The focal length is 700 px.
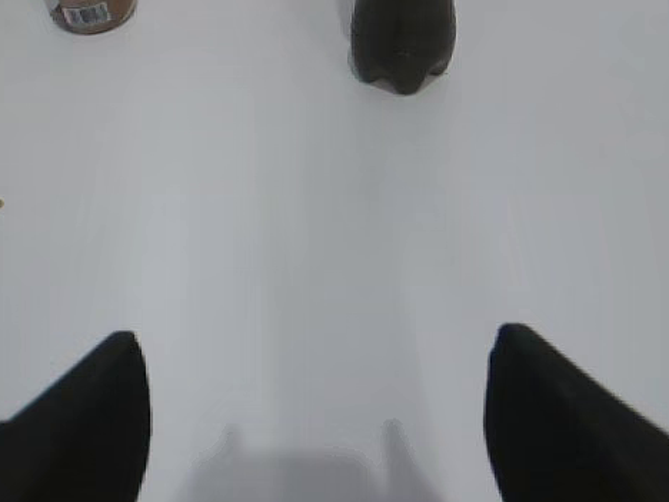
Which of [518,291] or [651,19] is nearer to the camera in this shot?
[518,291]

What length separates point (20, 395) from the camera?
29.0cm

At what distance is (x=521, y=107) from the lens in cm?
38.6

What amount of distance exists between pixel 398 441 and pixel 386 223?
10.9cm

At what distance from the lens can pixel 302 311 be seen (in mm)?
314

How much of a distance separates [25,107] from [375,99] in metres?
0.198

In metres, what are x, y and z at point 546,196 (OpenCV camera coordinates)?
(0.105, -0.027, 0.349)

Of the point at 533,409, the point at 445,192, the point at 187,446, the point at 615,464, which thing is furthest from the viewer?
the point at 445,192

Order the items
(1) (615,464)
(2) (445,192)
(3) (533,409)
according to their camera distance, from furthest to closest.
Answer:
(2) (445,192) > (3) (533,409) > (1) (615,464)

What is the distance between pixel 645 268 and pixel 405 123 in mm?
141

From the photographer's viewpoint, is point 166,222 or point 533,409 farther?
point 166,222

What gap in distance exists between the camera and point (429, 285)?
0.320 metres

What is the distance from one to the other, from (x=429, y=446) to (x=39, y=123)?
0.895 ft

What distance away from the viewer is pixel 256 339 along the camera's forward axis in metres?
0.305

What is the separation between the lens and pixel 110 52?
0.423m

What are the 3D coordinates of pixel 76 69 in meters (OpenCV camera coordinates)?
(-0.153, -0.108, 0.415)

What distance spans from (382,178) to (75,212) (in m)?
0.156

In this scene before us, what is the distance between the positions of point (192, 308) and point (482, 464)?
0.459 feet

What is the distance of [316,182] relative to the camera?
358 mm

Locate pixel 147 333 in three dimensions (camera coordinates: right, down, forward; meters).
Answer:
(-0.082, 0.036, 0.308)

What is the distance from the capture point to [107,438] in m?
0.101

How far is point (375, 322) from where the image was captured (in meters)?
0.310

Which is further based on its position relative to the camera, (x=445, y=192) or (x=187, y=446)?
(x=445, y=192)
